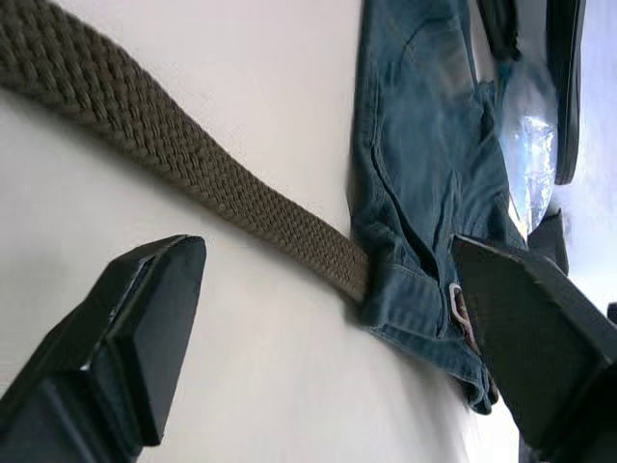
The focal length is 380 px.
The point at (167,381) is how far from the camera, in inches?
2.9
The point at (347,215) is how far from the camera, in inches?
10.2
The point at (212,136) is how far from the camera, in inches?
6.7
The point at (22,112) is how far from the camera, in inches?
4.3
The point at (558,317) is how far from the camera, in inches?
2.5
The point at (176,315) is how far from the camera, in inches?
3.1
